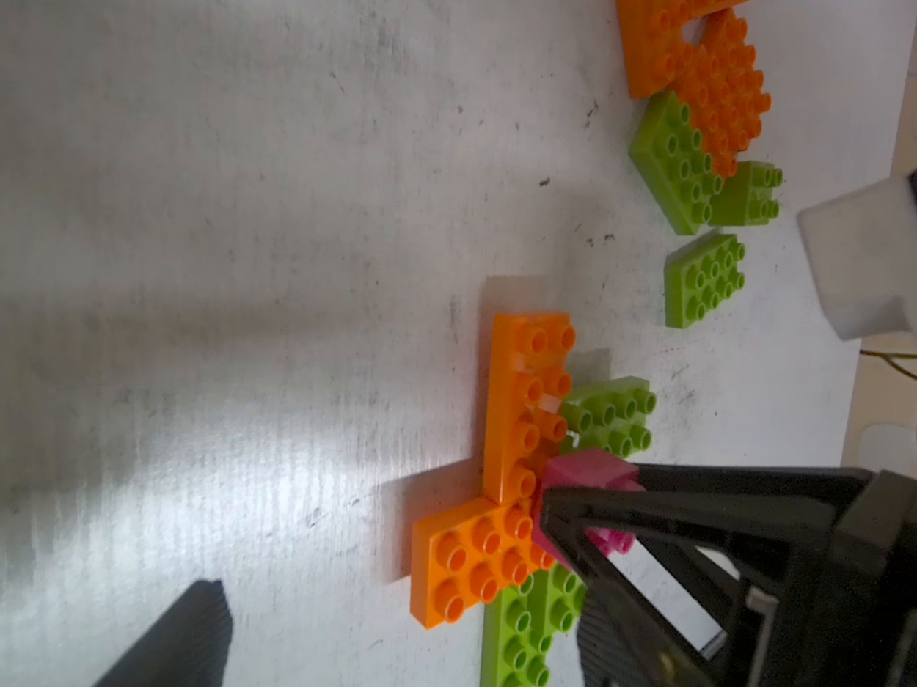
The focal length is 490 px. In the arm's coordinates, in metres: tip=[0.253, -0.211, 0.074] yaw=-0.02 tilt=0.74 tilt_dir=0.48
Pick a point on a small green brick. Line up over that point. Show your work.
Small green brick: pixel (513, 649)
Where the gripper would land: (275, 492)
Offset right in the image ≈ 0.093 m
Offset up in the image ≈ -0.085 m
Image right, in the arm's axes = (cos(yaw), sin(yaw)) = (cos(-0.02), sin(-0.02)) = (1.000, -0.020)
Image up, in the arm's axes = (-sin(yaw), cos(yaw)) = (0.020, 1.000)
Move = offset right × image right + offset up × image up = 0.093 × (1.000, -0.020) + (-0.085) × (0.020, 1.000) = (0.091, -0.087) m
New position = tip + move = (0.253, -0.211) + (0.091, -0.087) = (0.344, -0.298) m
Distance to move = √(0.091² + (-0.087)²) = 0.126 m
Already lined up (within 0.02 m)? 0.126 ≥ 0.02, so no
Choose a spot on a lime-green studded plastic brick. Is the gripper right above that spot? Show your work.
Lime-green studded plastic brick: pixel (669, 157)
Where the gripper would land: (275, 492)
Offset right in the image ≈ 0.174 m
Offset up in the image ≈ 0.102 m
Image right, in the arm's axes = (cos(yaw), sin(yaw)) = (cos(-0.02), sin(-0.02)) = (1.000, -0.020)
Image up, in the arm's axes = (-sin(yaw), cos(yaw)) = (0.020, 1.000)
Move = offset right × image right + offset up × image up = 0.174 × (1.000, -0.020) + 0.102 × (0.020, 1.000) = (0.176, 0.099) m
New position = tip + move = (0.253, -0.211) + (0.176, 0.099) = (0.429, -0.112) m
Distance to move = √(0.176² + 0.099²) = 0.202 m
Lined up (within 0.02 m)? 0.202 ≥ 0.02, so no
